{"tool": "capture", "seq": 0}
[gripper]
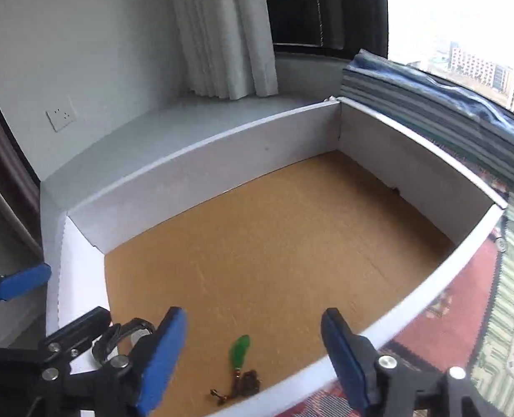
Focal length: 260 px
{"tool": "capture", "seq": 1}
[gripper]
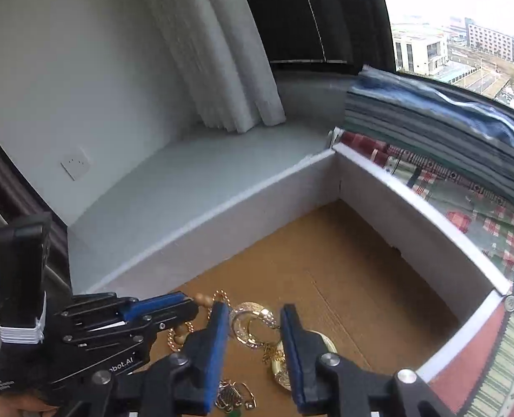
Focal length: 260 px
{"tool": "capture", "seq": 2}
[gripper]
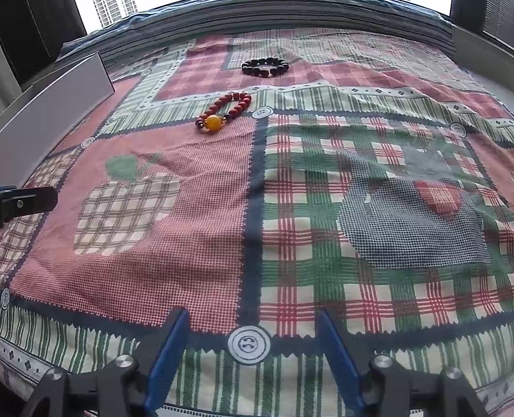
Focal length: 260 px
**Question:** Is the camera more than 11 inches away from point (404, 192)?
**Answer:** No.

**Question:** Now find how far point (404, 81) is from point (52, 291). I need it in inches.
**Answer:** As the crow flies, point (52, 291) to point (404, 81) is 19.7 inches.

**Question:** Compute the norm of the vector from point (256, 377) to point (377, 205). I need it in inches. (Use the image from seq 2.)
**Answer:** A string stretched from point (256, 377) to point (377, 205) would measure 5.8 inches.

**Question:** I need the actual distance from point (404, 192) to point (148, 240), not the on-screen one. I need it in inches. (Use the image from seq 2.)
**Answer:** Taking depth into account, point (404, 192) and point (148, 240) are 7.9 inches apart.

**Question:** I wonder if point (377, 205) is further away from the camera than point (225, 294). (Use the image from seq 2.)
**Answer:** Yes.

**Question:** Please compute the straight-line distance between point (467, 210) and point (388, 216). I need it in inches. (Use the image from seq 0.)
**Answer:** The Euclidean distance from point (467, 210) to point (388, 216) measures 4.7 inches.

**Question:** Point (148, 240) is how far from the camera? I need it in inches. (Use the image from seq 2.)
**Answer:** Point (148, 240) is at a depth of 6.9 inches.

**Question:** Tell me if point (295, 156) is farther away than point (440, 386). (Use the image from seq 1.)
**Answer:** Yes.

